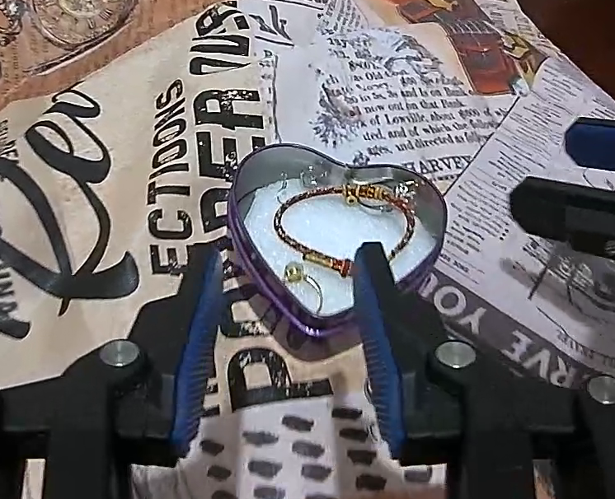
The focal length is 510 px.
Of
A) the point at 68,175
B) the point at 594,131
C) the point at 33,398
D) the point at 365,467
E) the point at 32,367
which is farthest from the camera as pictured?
the point at 68,175

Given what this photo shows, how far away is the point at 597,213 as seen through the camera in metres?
0.12

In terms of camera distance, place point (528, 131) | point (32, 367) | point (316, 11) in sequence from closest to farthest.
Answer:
point (32, 367)
point (528, 131)
point (316, 11)

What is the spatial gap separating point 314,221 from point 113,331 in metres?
0.10

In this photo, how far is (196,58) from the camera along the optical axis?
31.0cm

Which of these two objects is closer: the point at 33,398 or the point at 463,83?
the point at 33,398

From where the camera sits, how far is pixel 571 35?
1.53 metres

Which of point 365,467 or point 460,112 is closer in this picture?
point 365,467

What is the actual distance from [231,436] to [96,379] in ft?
0.40

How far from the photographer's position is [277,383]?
0.20 m

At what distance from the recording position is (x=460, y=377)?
8.0 centimetres

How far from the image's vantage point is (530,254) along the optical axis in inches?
10.01

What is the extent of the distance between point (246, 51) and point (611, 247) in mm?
278

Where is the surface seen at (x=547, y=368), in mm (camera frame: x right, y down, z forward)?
(109, 60, 212)

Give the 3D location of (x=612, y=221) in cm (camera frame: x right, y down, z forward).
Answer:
(8.2, -0.3, 12.0)

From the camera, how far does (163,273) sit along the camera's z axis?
235 millimetres

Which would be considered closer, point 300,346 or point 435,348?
point 435,348

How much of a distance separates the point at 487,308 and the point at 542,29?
167.1 centimetres

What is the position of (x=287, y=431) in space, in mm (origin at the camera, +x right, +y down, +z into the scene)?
(-7, 71, 187)

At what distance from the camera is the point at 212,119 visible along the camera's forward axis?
0.899 feet

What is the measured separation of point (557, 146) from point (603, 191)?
208mm

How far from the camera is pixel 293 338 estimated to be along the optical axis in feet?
0.70

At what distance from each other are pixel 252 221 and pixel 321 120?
10.3cm
